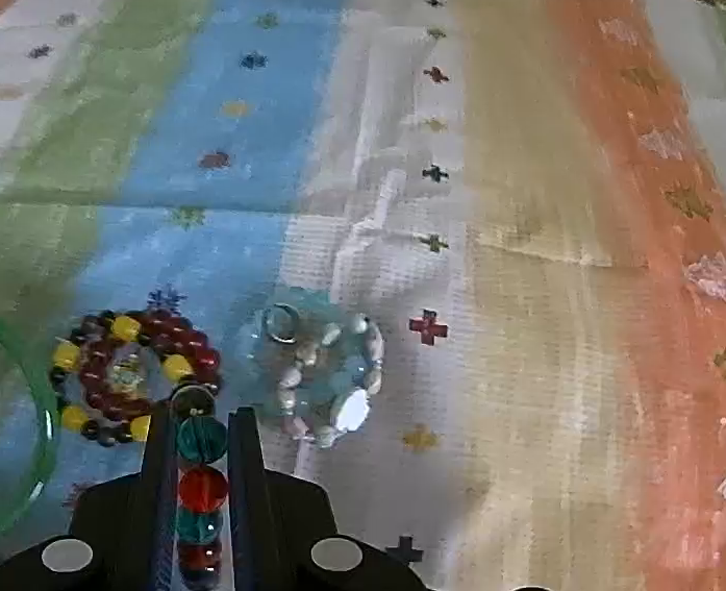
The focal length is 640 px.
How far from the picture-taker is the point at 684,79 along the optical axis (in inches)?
19.86

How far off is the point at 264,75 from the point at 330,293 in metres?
0.210

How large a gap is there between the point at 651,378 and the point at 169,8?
48.5 cm

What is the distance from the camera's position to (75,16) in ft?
1.672

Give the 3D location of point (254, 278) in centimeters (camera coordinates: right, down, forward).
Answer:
(-5.8, -0.9, 34.2)

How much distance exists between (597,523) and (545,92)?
323 millimetres

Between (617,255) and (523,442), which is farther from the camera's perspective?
(617,255)

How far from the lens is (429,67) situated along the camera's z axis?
470 millimetres

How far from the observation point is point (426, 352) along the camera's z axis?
0.316m

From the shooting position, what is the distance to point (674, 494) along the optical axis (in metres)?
0.279

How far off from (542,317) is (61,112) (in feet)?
1.191

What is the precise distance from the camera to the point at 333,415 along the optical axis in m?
0.293

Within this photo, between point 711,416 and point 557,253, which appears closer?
point 711,416

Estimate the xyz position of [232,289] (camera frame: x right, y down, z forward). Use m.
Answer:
(-0.069, -0.003, 0.337)

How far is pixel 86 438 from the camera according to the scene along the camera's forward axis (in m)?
0.277

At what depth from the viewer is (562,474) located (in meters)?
0.283

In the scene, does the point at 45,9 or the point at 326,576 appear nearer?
the point at 326,576

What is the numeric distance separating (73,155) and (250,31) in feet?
0.622

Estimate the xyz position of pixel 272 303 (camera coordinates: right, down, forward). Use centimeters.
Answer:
(-4.7, 0.4, 32.9)

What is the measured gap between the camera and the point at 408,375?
307mm

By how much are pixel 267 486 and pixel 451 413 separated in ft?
0.698

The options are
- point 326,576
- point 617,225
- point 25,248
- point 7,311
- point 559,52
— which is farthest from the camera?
point 559,52

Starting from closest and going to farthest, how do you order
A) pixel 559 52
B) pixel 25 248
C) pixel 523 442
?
pixel 523 442 < pixel 25 248 < pixel 559 52
